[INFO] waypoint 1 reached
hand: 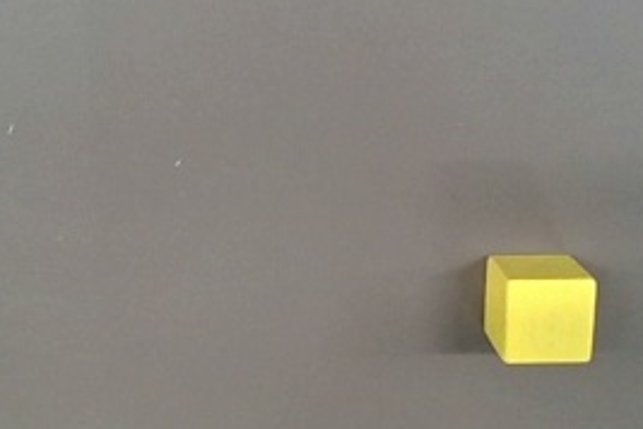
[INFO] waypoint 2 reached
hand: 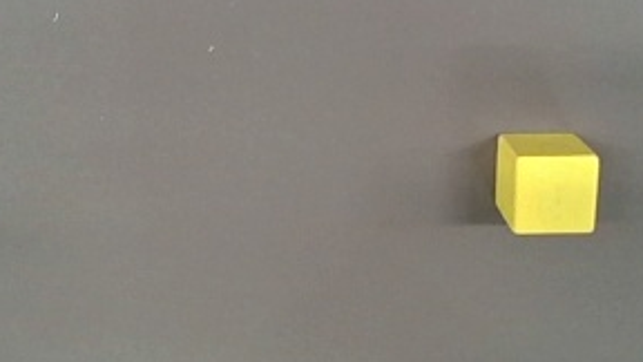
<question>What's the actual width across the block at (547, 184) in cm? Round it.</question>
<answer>6 cm</answer>
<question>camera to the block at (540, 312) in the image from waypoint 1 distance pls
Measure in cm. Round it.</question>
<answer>51 cm</answer>
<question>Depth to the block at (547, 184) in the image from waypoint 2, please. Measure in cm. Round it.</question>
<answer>51 cm</answer>
